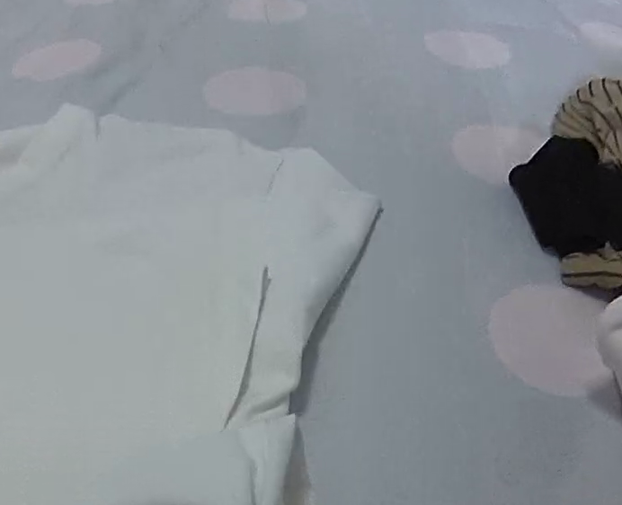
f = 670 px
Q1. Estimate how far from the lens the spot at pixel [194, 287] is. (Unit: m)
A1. 0.318m

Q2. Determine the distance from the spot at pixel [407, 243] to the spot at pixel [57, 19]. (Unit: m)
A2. 0.408m

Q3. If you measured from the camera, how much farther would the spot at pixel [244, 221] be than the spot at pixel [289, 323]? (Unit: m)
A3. 0.063m

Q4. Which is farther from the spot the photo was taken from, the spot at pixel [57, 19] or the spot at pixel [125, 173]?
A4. the spot at pixel [57, 19]

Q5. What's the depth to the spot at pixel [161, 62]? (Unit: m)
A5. 0.495m

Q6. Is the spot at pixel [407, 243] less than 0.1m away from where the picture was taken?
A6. no

